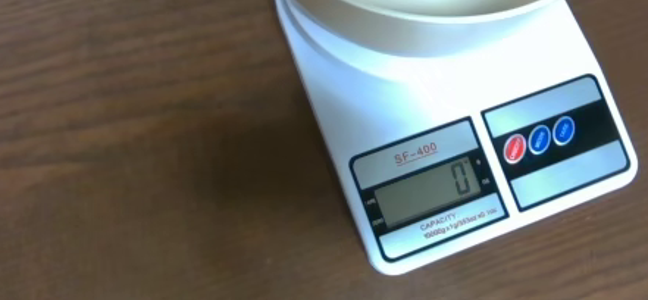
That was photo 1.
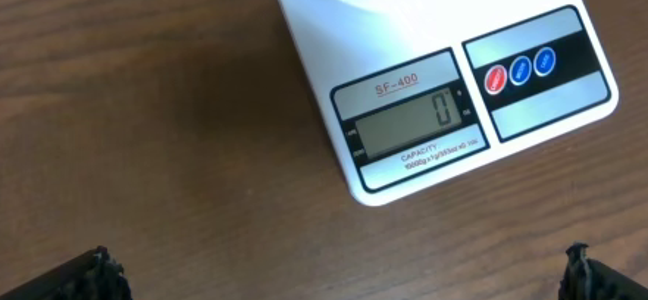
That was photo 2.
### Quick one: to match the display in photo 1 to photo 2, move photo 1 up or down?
Up

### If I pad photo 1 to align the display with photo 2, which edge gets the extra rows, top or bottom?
Bottom

